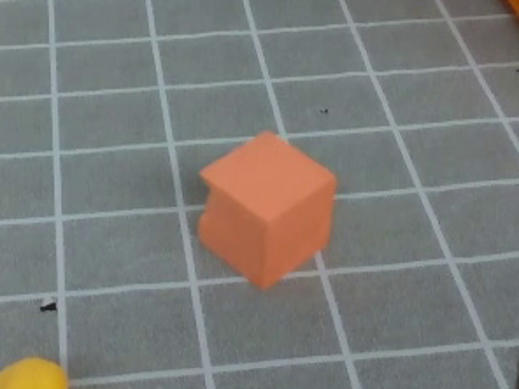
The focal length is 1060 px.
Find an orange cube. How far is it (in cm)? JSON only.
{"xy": [269, 209], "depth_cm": 38.0}
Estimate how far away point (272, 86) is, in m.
0.50
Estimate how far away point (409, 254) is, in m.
0.41
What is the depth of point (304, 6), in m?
0.55
